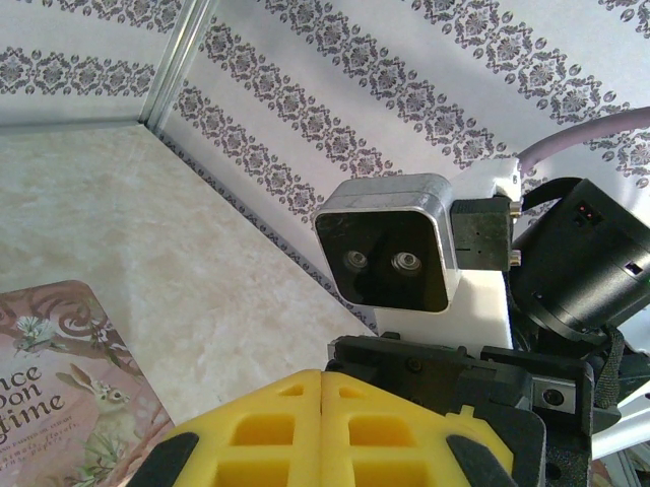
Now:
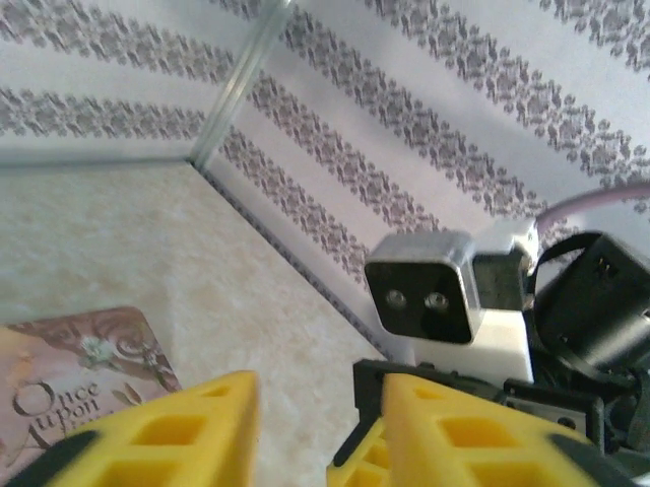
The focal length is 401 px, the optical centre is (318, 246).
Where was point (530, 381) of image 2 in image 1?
[509, 348]
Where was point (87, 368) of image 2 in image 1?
[25, 351]
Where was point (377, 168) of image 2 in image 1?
[343, 123]
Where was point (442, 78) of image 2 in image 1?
[409, 22]
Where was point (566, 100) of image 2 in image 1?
[537, 44]
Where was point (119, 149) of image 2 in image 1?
[58, 108]
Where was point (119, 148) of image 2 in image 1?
[58, 107]
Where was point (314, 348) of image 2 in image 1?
[283, 313]
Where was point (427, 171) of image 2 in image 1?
[394, 125]
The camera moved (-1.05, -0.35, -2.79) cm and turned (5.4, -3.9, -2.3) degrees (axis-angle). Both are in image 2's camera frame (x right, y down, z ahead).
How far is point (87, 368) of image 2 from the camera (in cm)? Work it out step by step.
Match in image 1: (25, 351)
Lens distortion: small
With the camera's turn undone = (25, 351) rotated by (-5.4, 3.9, 2.3) degrees = (53, 375)
Parallax in x = 53 − 87 = -34 px
Pixels from centre = 53 − 318 = -265 px
Depth = (focal length × move right − pixels from centre × move ahead) ÷ parallax = (401 × (-1.05) − (-265) × (-2.79)) ÷ (-34) = (-421.05 − 739.35) ÷ (-34) = -1160.4 ÷ (-34) = 34.1 cm
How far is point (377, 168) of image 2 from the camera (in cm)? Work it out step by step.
Match in image 1: (343, 123)
Lens distortion: small
With the camera's turn undone = (343, 123) rotated by (-5.4, 3.9, 2.3) degrees = (374, 164)
Parallax in y = 164 − 168 = -4 px, too small to triangulate
Depth ≈ 74.1 cm
